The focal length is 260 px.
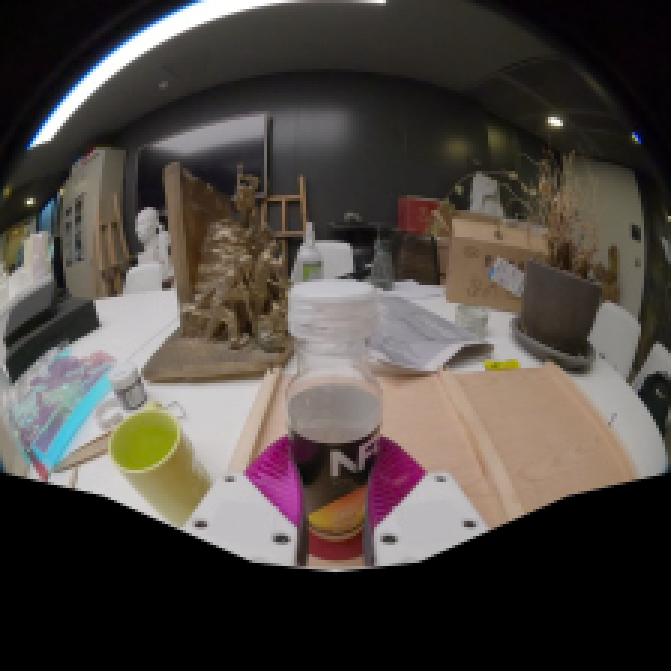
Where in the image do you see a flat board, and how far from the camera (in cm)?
(411, 426), 31.0 cm

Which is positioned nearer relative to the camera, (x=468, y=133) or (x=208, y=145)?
(x=208, y=145)

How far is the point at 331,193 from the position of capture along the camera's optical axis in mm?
2091

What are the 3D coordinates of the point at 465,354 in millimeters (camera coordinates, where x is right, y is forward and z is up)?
(257, 478, -42)

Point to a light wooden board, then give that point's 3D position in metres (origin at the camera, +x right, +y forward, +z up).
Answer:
(510, 435), at (0.232, 0.272, -0.136)

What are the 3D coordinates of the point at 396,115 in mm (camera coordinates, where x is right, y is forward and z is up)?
(578, 1791, 2116)

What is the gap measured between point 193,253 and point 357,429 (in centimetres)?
51.0

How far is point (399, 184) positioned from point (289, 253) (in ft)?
4.006

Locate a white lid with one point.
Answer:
[334,298]

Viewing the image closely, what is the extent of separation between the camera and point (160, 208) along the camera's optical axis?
190.7 centimetres

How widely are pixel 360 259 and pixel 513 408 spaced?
1798mm

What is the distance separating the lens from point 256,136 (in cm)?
174.9

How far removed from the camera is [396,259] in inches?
80.96

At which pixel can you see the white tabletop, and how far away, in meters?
[181, 405], 0.330 meters

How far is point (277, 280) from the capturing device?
0.614m

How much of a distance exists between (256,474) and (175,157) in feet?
9.399

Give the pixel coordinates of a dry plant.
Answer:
(564,217)

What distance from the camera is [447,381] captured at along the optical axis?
0.370m

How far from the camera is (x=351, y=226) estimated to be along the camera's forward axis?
6.077ft

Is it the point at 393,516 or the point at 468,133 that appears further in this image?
the point at 468,133

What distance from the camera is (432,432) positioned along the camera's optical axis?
29.7cm

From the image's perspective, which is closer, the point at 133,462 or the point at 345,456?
the point at 345,456

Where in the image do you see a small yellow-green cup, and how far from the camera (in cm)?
(151, 453), 19.2 cm
